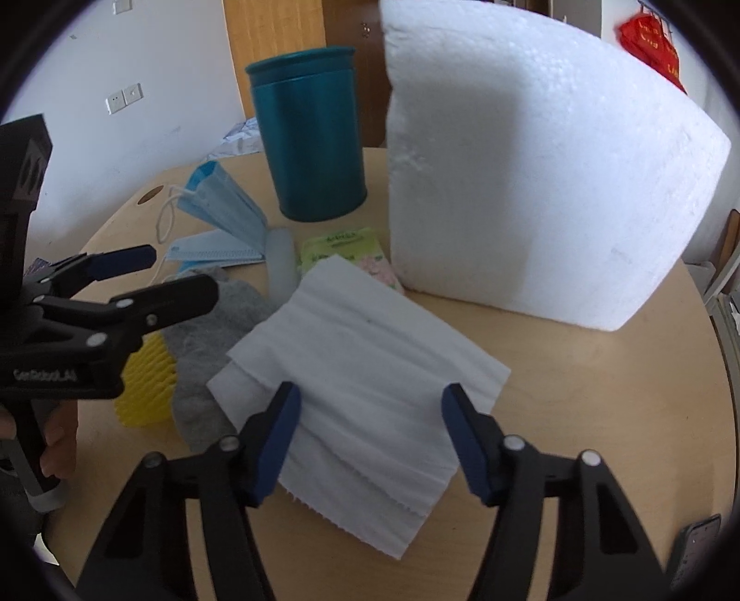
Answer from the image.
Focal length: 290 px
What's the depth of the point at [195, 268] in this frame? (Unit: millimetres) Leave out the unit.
194
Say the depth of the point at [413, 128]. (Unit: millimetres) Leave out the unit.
96
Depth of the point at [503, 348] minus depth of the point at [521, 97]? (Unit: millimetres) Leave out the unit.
87
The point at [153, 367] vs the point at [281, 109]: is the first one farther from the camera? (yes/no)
no
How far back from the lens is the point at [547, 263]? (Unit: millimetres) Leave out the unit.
127
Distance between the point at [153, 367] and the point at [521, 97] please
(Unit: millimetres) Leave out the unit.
226
